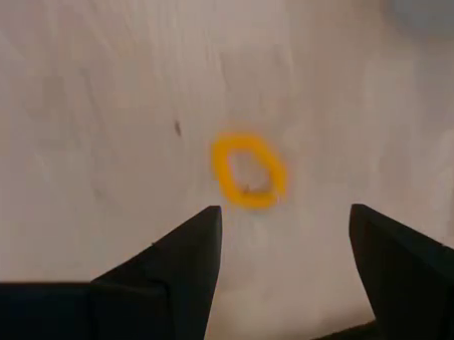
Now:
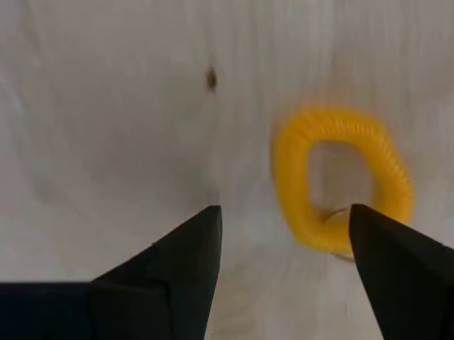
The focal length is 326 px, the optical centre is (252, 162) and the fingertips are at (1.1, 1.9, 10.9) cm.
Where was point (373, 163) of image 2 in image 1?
[261, 159]
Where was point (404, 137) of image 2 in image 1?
[275, 146]
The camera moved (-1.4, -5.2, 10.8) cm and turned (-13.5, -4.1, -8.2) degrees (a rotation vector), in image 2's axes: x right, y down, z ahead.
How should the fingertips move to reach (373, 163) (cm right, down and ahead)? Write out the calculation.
Same point in image 1: (261, 159)
Lens distortion: small
Without the rotation = (261, 159) rotated by (13.5, 4.1, 8.2) degrees = (291, 84)
Parallax in x = 291 - 373 = -82 px
Pixels from centre = 291 - 252 = 39 px
Depth = (focal length * move right - pixels from centre * move ahead) / parallax = (326 * (-1.4) - 39 * 10.8) / (-82) = (-456.4 - 421.2) / (-82) = -877.6 / (-82) = 10.7 cm
Right of the camera = (x - centre x) * depth / focal length = (373 - 252) * 10.7 / 326 = 4.0 cm
Down from the camera = (y - centre y) * depth / focal length = (163 - 162) * 10.7 / 326 = 0.0 cm
Offset = (right, down, depth) - fingertips = (4.0, 0.0, 10.7) - (1.1, 1.9, 10.9) = (2.9, -1.9, -0.2) cm
Would closing now pinch that exact spot? maybe
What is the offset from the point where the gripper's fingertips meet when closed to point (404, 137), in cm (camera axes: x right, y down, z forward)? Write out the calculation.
Same point in image 1: (275, 146)
Lens distortion: small
Without the rotation = (275, 146) rotated by (13.5, 4.1, 8.2) degrees = (308, 72)
Parallax in x = 308 - 404 = -96 px
Pixels from centre = 308 - 252 = 56 px
Depth = (focal length * move right - pixels from centre * move ahead) / parallax = (326 * (-1.4) - 56 * 10.8) / (-96) = (-456.4 - 604.8) / (-96) = -1061.2 / (-96) = 11.1 cm
Right of the camera = (x - centre x) * depth / focal length = (404 - 252) * 11.1 / 326 = 5.2 cm
Down from the camera = (y - centre y) * depth / focal length = (137 - 162) * 11.1 / 326 = -0.9 cm
Offset = (right, down, depth) - fingertips = (5.2, -0.9, 11.1) - (1.1, 1.9, 10.9) = (4.1, -2.8, 0.2) cm
Would closing now pinch that exact spot? no
